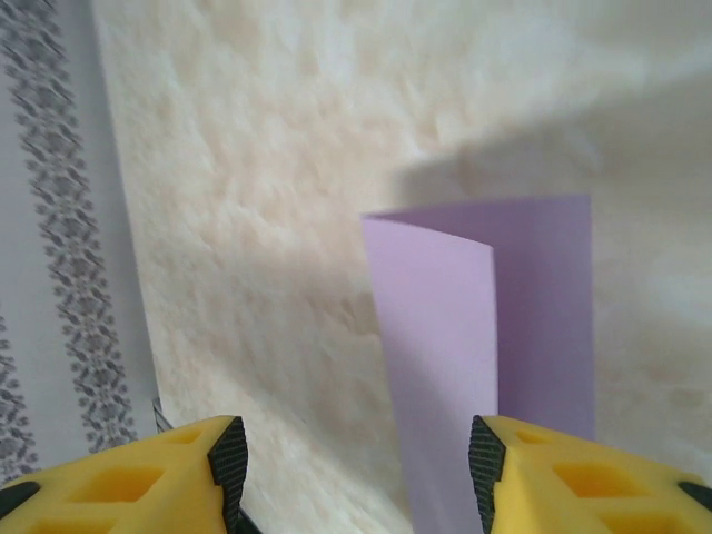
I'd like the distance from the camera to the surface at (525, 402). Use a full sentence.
The photo places the surface at (525, 402) at a depth of 18.1 cm.

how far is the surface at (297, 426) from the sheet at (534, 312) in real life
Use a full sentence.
The real-world distance between the sheet at (534, 312) and the surface at (297, 426) is approximately 23.4 cm.

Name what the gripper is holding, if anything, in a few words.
It isn't holding anything.

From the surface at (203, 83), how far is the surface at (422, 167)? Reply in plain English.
Straight-line distance, the surface at (203, 83) to the surface at (422, 167): 24.7 cm.

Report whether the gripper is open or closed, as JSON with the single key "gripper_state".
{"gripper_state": "open"}

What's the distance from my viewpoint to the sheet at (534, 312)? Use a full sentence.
The z-distance from the camera to the sheet at (534, 312) is 17.1 cm.

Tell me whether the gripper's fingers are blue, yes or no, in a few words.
No, yellow and black.

